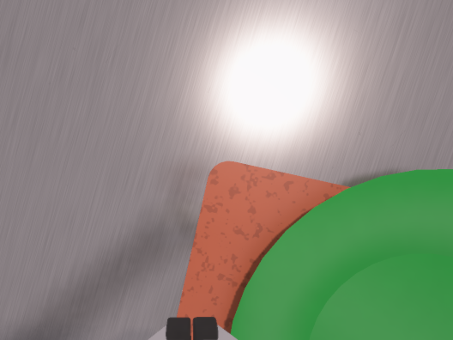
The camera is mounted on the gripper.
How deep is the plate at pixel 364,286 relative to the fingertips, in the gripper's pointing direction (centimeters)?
10.8
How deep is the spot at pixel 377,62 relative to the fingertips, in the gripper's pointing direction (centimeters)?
11.6
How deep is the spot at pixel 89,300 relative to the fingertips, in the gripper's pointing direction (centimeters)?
11.4
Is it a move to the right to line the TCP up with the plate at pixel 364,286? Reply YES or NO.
YES
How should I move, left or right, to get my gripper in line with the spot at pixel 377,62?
right
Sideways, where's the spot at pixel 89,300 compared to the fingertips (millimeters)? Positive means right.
-68
